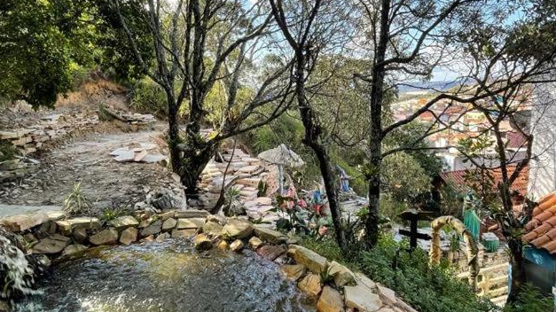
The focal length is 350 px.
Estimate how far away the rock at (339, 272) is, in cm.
353.3
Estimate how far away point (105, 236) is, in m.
4.66
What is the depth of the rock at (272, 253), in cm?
434.4
